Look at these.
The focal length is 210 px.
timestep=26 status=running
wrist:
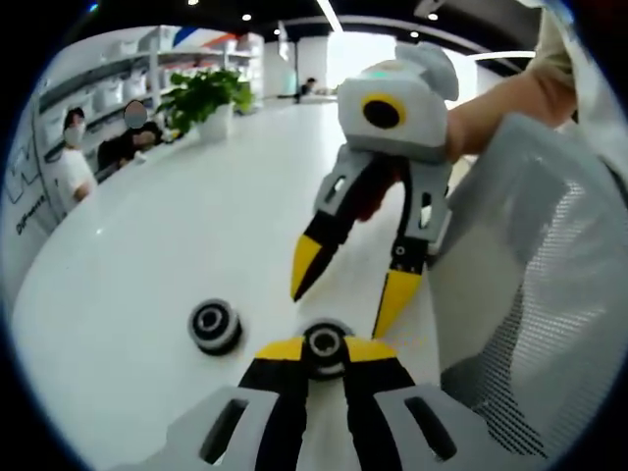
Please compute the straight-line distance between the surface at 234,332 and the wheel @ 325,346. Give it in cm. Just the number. 6.5
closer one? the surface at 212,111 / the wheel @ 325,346 wheel @ 325,346
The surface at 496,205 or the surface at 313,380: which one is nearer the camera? surface at 313,380
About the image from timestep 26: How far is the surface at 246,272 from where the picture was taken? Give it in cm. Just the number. 19.0
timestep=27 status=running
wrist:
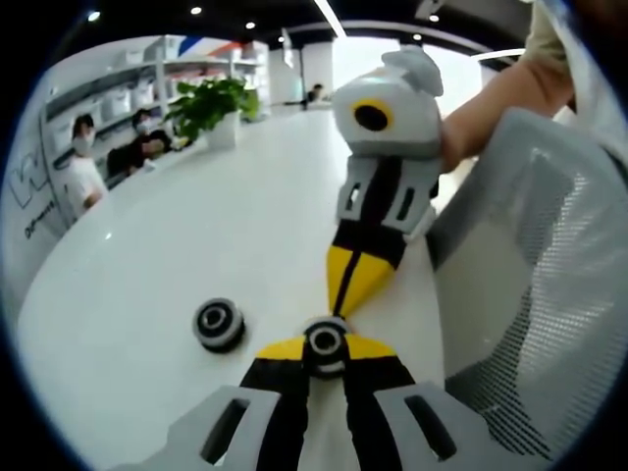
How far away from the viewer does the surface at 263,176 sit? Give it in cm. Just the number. 38.2
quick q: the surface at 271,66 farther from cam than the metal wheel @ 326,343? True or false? True
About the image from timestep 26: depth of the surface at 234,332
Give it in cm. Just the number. 13.0
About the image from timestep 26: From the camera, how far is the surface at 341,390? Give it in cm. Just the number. 11.3
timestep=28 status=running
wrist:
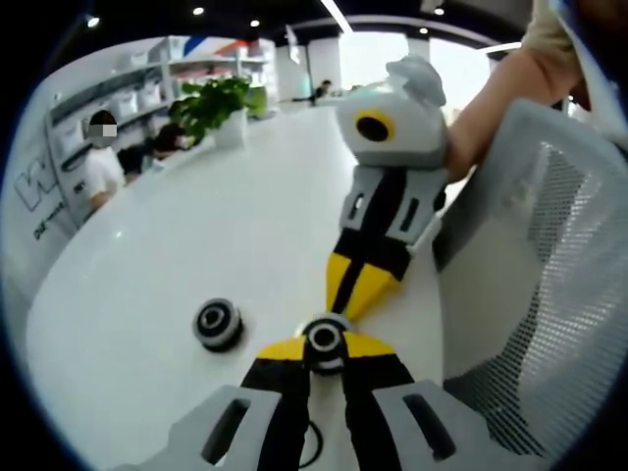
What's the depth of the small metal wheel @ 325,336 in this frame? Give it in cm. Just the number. 12.6
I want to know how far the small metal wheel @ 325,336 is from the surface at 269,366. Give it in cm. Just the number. 5.5
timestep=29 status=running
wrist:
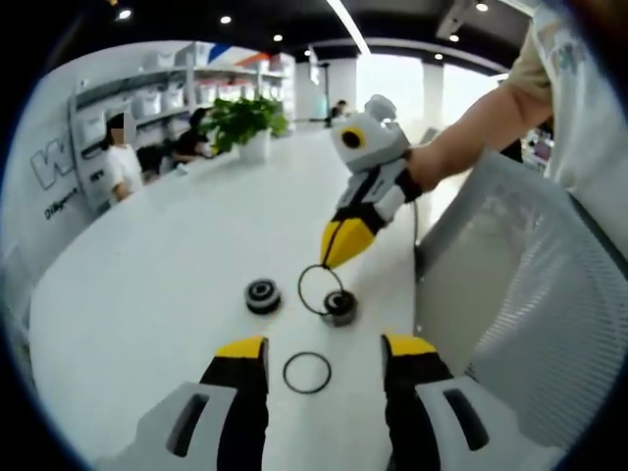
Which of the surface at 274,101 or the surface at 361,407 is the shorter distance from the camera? surface at 361,407
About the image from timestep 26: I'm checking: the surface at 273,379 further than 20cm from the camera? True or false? False
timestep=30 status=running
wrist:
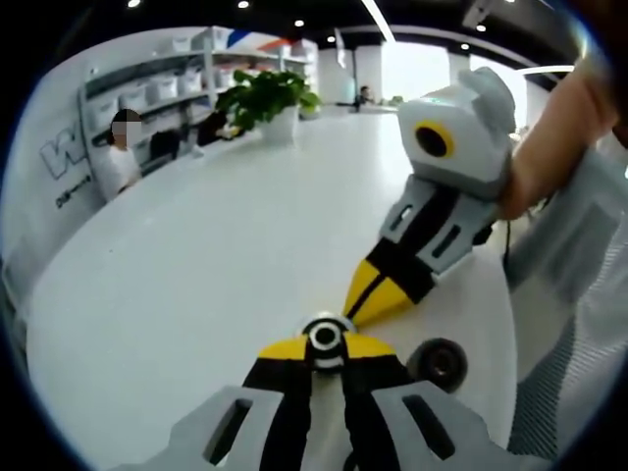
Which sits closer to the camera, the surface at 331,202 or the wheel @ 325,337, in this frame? wheel @ 325,337
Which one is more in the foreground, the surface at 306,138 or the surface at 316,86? surface at 306,138
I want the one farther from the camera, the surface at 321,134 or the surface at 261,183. surface at 321,134
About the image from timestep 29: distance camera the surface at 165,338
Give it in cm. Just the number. 18.0
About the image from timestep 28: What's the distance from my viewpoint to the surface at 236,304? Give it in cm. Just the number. 16.9
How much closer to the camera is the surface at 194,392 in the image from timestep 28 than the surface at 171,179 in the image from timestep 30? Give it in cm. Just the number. 42.2
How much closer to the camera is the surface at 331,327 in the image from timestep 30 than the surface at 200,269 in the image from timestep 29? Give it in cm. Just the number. 15.6
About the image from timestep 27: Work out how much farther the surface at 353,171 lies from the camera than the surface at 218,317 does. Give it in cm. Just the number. 3.5
